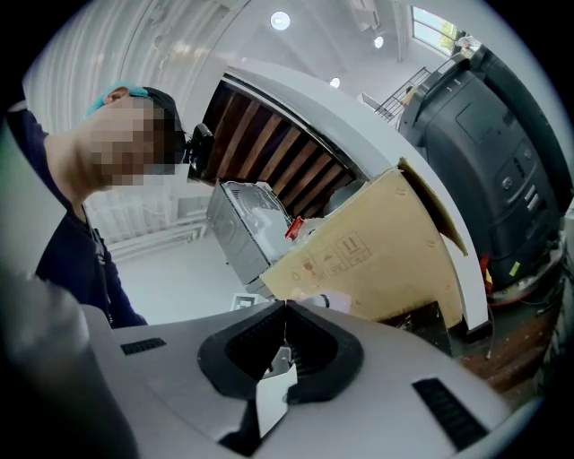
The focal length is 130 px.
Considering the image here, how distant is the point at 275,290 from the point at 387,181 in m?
0.452

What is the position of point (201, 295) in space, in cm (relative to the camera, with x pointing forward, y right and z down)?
(196.0, -145.1, 106.4)

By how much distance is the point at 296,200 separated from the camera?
2249mm

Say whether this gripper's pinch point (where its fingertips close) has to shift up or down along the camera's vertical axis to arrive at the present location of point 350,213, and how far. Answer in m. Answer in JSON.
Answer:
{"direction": "up", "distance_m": 0.090}

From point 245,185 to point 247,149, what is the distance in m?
0.684

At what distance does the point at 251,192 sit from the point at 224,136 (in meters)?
0.841

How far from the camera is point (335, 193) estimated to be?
1094 mm

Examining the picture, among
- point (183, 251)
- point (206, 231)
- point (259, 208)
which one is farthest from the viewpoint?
point (206, 231)

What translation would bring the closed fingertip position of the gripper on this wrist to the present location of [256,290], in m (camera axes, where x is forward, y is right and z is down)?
(0.926, -0.233, 0.409)

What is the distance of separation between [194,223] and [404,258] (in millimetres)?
2600

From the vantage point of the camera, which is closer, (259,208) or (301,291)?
(301,291)

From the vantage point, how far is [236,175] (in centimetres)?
171.3

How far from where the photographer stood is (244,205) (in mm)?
994

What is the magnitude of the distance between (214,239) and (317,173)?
2.310m

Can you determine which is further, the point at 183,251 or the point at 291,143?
the point at 183,251

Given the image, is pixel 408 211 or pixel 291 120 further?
pixel 291 120

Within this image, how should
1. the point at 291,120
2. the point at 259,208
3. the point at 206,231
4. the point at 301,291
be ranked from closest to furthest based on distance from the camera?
the point at 301,291
the point at 259,208
the point at 291,120
the point at 206,231

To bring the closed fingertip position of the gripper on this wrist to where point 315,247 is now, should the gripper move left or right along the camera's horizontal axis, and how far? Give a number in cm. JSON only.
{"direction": "right", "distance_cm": 7.4}

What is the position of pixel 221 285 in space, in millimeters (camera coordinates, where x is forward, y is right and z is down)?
(2240, -1179, 960)

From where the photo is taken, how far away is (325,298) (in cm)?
18.2

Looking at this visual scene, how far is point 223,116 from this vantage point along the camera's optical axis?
105.2 cm

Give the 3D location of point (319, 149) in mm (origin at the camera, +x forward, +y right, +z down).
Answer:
(1524, 417, -1057)

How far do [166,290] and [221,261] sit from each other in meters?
1.123

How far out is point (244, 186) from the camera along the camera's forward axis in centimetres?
111.8

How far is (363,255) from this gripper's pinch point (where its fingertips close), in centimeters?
22.6

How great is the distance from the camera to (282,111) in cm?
116.8

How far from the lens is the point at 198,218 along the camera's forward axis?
6.617 feet
